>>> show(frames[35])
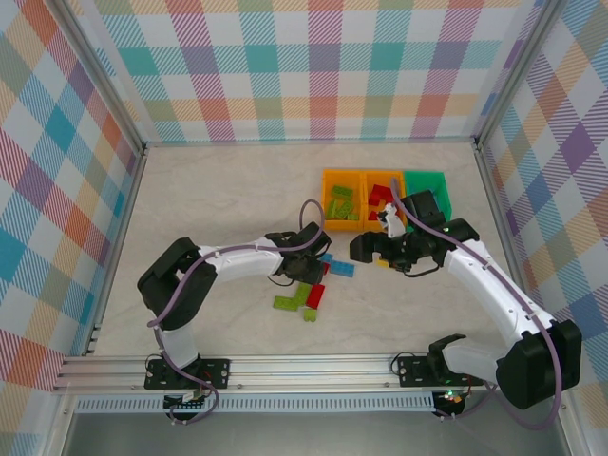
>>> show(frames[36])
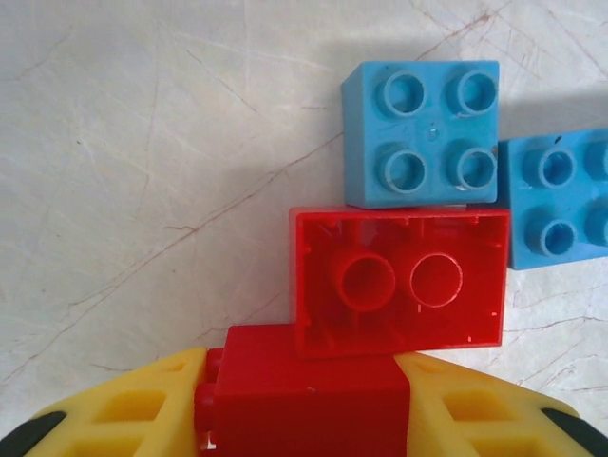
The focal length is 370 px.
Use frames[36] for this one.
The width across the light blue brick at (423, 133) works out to four centimetres.
